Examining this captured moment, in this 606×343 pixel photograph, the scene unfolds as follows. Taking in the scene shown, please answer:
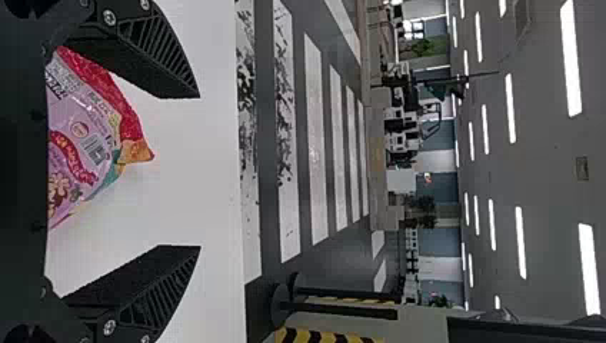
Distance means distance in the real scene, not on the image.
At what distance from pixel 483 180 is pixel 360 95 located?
469.5 cm

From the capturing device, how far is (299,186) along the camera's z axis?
294.3 cm

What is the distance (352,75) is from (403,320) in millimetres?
4292

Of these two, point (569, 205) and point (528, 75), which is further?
point (528, 75)

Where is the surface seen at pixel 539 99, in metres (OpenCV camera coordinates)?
(3.258, -0.998, 4.328)

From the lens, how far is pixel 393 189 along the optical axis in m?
8.632

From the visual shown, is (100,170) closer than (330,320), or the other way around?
(100,170)

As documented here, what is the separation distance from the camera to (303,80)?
320.8 cm

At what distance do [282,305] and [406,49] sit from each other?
13528 mm

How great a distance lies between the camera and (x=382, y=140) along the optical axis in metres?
7.693

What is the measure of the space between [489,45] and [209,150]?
8.144 meters

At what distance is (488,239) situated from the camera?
27.248ft

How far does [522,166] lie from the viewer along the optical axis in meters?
5.236

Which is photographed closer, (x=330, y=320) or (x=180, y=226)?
(x=180, y=226)

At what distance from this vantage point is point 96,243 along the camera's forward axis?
0.352 m

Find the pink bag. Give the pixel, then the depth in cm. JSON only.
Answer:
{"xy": [86, 143], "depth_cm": 28.5}

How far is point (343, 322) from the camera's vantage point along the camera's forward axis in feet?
7.703

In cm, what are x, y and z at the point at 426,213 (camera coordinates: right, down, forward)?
(529.3, 194.1, 1381.9)
